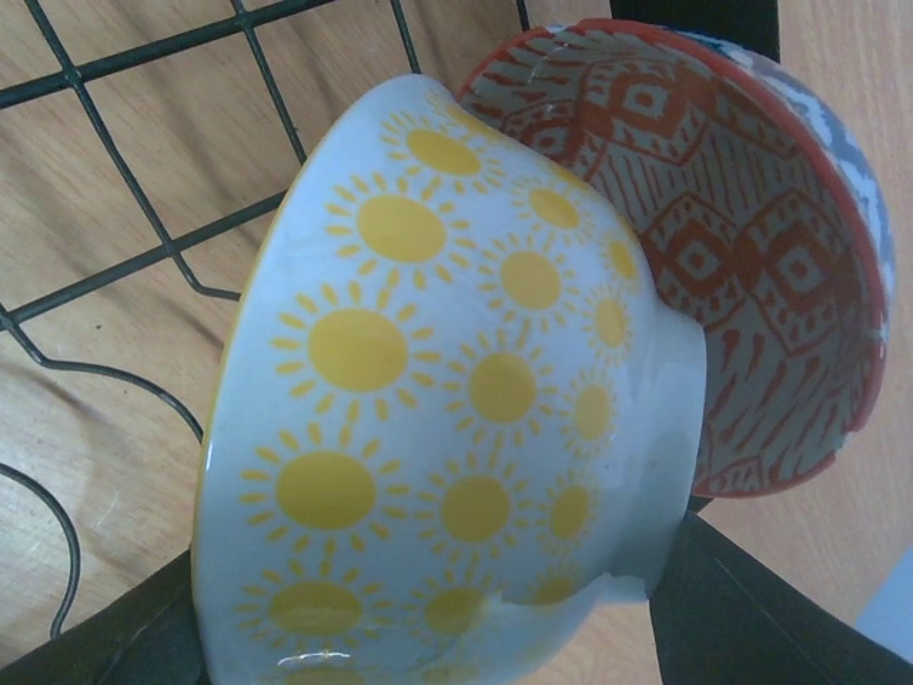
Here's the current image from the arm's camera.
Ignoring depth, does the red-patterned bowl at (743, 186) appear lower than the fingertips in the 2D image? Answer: Nope.
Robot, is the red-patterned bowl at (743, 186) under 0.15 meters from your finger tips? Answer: Yep.
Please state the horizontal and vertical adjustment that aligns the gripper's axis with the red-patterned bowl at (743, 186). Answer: 0.072 meters to the right / 0.046 meters up.
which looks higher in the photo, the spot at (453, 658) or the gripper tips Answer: The gripper tips.
